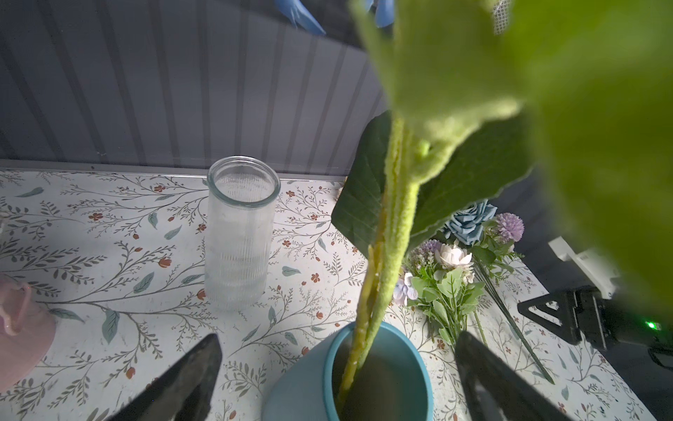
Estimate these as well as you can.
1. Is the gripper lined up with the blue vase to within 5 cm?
No
